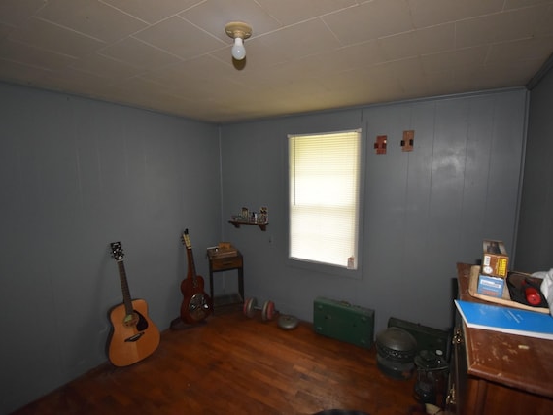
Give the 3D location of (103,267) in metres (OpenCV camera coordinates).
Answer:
(-1.78, 0.62, 2.63)

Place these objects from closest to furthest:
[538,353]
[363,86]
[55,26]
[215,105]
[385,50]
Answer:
[538,353]
[55,26]
[385,50]
[363,86]
[215,105]

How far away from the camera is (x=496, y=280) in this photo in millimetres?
1092

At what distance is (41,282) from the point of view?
2231 mm

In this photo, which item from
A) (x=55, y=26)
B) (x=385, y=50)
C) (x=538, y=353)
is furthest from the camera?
(x=385, y=50)

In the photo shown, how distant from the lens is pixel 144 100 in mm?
2550

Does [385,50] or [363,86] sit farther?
[363,86]

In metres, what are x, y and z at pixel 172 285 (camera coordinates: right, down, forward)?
(-1.35, 1.01, 3.33)

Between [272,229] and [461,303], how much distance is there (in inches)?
104

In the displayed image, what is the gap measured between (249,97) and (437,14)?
164 cm

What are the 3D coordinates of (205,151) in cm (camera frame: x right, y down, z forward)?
(-102, -81, 369)

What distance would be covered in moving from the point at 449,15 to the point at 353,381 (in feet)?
9.23

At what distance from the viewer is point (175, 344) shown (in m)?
2.99

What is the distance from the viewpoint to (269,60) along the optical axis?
5.41 feet

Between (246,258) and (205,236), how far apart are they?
26.9 inches

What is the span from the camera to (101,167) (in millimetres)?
2570

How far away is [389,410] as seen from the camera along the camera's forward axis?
2104 mm

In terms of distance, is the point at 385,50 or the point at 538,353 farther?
the point at 385,50

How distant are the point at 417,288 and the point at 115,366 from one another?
10.7 feet

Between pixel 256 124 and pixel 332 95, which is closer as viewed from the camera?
pixel 332 95

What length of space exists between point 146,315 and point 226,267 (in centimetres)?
113

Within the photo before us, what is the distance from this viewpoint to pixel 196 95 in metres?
2.39

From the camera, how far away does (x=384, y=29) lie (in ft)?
4.25
